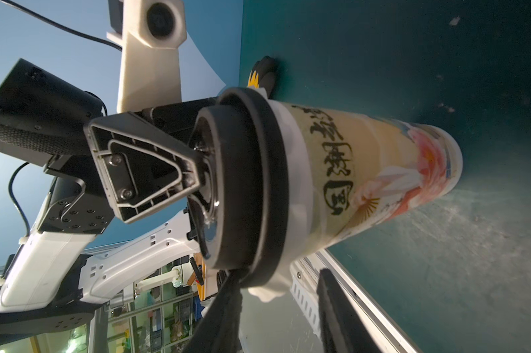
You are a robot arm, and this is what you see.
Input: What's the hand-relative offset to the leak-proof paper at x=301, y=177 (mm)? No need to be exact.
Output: right: 11mm, up: 44mm and forward: 14mm
